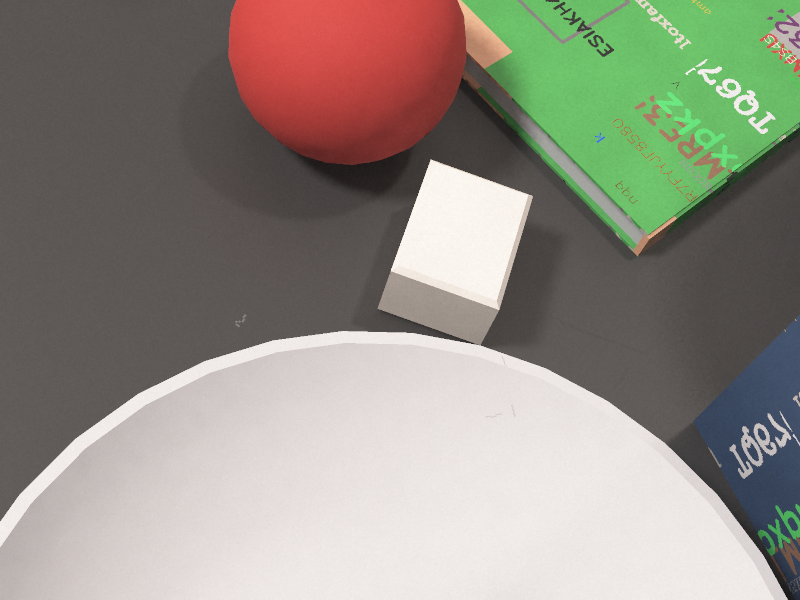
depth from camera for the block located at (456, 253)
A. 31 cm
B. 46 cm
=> A
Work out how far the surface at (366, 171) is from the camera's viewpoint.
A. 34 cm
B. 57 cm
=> A
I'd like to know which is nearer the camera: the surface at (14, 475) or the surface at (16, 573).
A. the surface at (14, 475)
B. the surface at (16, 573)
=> B
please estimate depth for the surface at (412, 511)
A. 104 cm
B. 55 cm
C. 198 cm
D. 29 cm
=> D
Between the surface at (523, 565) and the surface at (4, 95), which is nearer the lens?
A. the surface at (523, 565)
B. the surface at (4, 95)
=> A
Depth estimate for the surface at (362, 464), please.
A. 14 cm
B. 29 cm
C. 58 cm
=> B
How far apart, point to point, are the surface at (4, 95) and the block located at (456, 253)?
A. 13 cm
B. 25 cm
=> A
